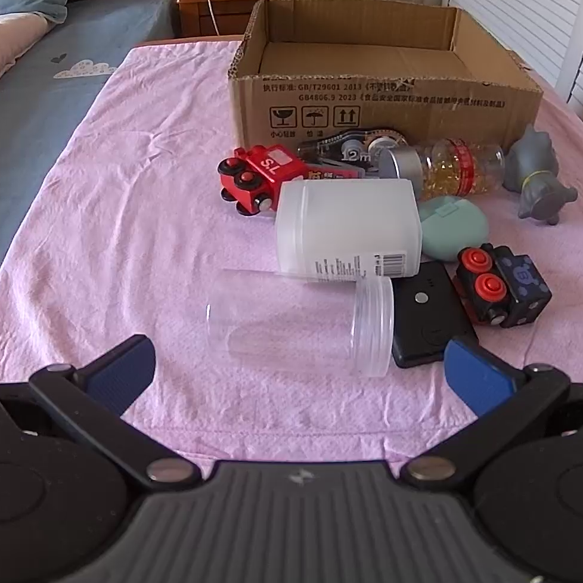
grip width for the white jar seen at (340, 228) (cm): 8.1
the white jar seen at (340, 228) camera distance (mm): 246
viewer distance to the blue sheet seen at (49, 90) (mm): 641
